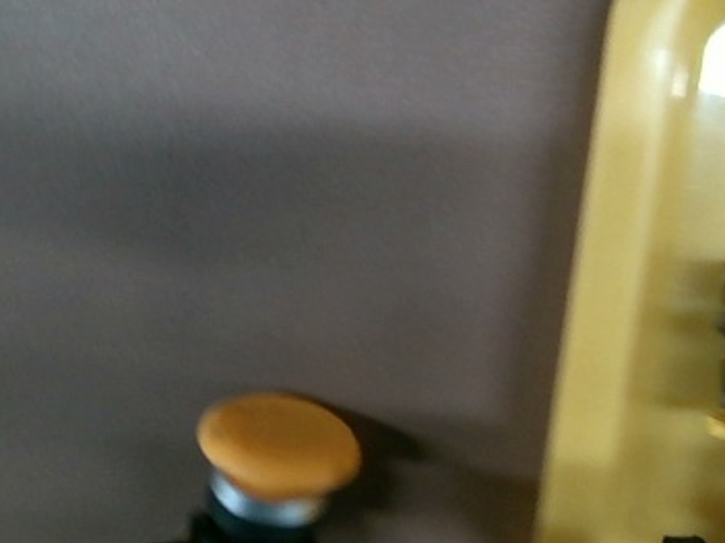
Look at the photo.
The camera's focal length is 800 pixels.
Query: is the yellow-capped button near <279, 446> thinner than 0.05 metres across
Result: Yes.
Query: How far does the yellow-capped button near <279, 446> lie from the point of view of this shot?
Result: 19.1 centimetres, roughly.
